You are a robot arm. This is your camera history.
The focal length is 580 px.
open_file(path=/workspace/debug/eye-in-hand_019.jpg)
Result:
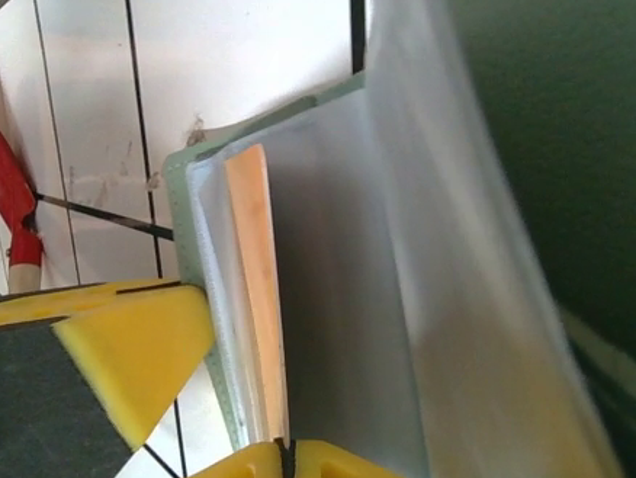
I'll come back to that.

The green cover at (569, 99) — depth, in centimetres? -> 7.6
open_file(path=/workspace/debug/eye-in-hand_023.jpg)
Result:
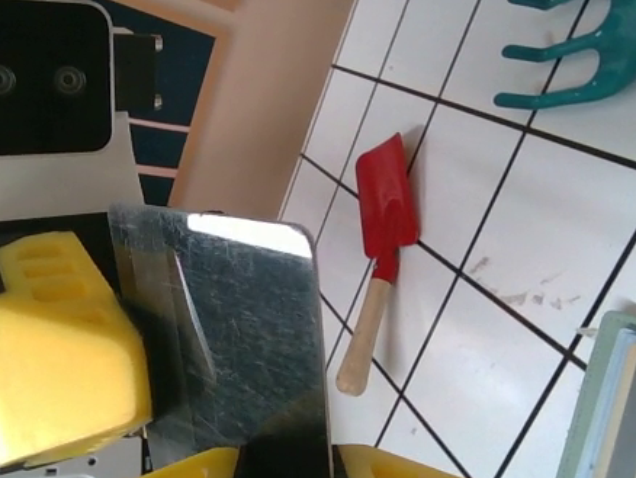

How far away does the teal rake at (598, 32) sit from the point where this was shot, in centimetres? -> 32.5
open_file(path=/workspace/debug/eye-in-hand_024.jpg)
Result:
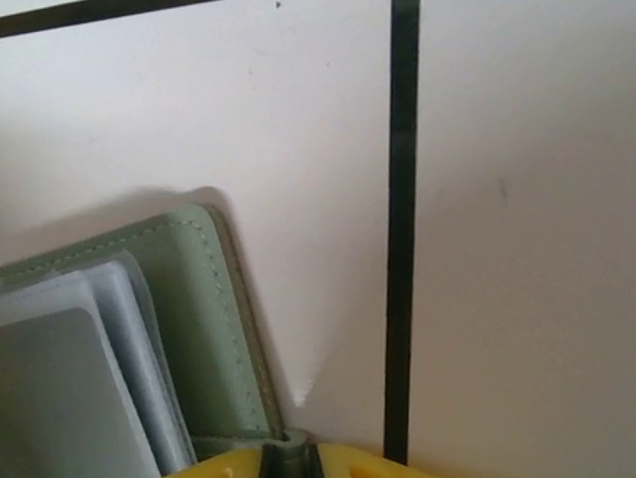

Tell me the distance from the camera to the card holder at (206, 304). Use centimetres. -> 9.4
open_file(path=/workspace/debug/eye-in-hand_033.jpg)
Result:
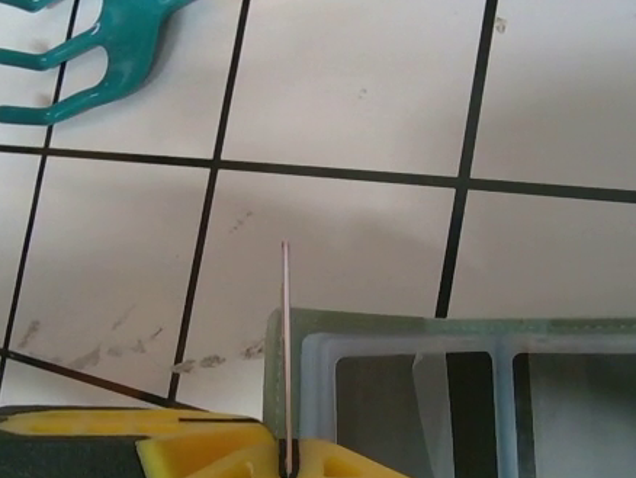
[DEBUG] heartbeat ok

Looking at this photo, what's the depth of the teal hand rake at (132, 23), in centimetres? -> 25.5
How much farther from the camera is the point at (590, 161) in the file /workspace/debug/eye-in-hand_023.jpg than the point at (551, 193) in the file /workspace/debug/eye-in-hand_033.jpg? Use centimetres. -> 13.4
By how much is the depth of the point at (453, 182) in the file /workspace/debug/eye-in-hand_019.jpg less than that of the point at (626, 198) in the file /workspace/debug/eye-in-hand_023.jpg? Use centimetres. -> 21.3
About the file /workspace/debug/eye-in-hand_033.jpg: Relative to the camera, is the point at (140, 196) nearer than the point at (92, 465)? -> No
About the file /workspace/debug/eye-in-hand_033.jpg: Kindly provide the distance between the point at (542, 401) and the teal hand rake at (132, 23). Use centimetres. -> 22.3
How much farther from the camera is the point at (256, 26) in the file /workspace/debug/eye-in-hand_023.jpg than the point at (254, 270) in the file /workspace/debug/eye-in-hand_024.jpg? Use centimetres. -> 55.5
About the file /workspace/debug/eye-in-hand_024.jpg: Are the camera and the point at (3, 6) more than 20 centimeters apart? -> No
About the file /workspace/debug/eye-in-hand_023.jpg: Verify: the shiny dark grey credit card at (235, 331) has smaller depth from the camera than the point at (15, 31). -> Yes
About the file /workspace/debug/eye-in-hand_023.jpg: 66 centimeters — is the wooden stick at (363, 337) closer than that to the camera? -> Yes
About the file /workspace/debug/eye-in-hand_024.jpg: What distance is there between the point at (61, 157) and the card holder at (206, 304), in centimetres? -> 4.5
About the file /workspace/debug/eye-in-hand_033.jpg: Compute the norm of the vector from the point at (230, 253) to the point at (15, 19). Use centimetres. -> 19.0
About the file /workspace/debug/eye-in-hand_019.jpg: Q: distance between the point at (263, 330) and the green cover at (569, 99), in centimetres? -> 6.3
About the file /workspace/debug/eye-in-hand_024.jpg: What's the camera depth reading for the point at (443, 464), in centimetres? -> 8.5
